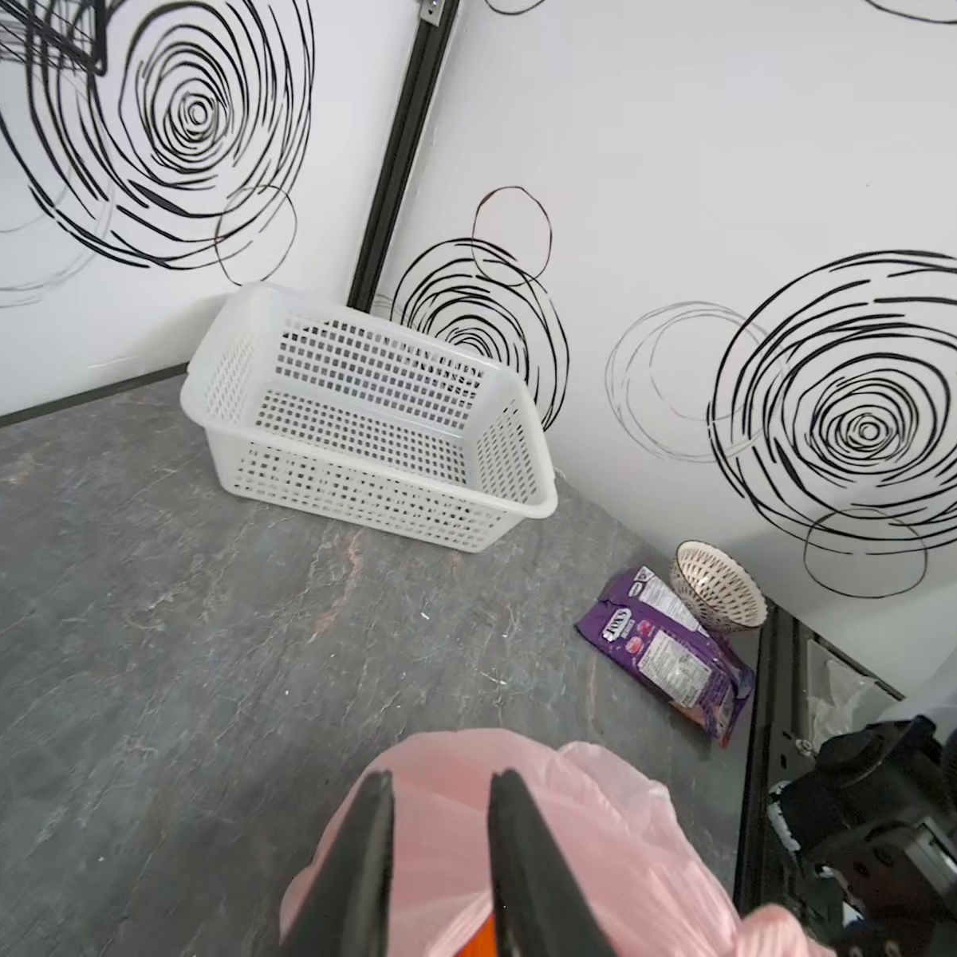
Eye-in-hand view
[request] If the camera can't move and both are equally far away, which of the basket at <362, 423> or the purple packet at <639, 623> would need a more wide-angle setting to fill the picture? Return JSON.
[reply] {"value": "the basket"}
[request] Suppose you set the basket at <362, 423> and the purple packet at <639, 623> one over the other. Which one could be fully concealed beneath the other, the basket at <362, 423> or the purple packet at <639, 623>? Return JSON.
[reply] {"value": "the purple packet"}
